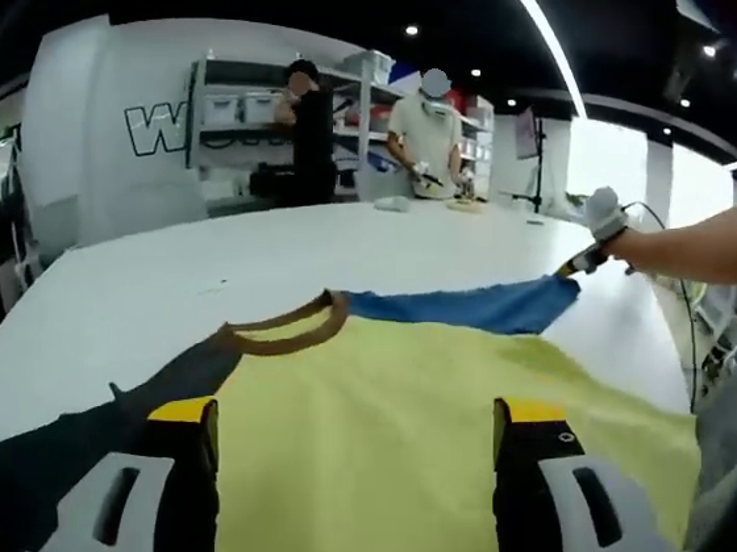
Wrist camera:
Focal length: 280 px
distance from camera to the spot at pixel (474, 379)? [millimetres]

205 millimetres

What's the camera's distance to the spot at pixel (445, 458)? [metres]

0.139 metres

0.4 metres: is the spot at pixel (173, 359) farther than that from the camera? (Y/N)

N

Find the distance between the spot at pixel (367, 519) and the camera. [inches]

3.9 inches

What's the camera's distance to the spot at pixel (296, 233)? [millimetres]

639 millimetres

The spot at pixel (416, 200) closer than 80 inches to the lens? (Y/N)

Y

